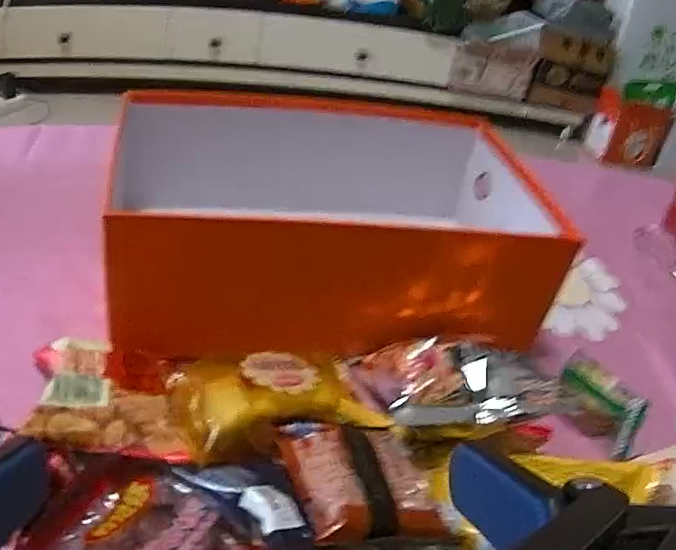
Query: Which is nearer to us in this shot, point (x=472, y=499) or point (x=223, y=56)?
Result: point (x=472, y=499)
Query: When you look at this picture and think about how far things are from the camera, which would you say is nearer, point (x=290, y=250) or point (x=657, y=234)?
Result: point (x=290, y=250)
Query: distance from point (x=472, y=499) to point (x=657, y=234), in m?
Result: 0.593
Query: Which is the far one, point (x=35, y=380) or point (x=189, y=42)?
Result: point (x=189, y=42)
Query: Report the depth value at point (x=24, y=200). Use m.
Result: 0.445
